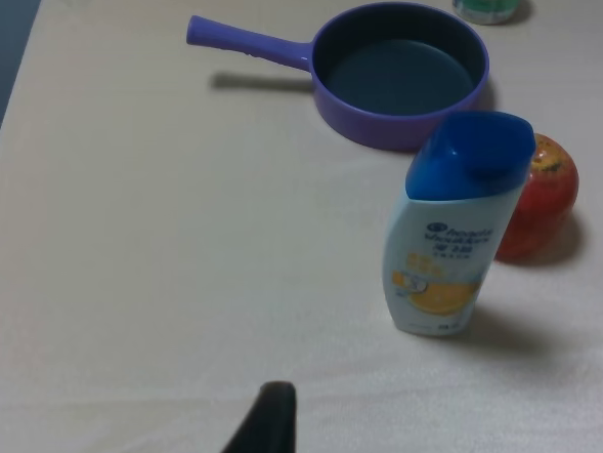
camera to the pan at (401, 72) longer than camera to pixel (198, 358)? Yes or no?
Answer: yes
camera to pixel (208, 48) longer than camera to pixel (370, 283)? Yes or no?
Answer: yes
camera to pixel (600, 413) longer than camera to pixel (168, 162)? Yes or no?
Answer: no
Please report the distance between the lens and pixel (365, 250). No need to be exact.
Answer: 43 cm
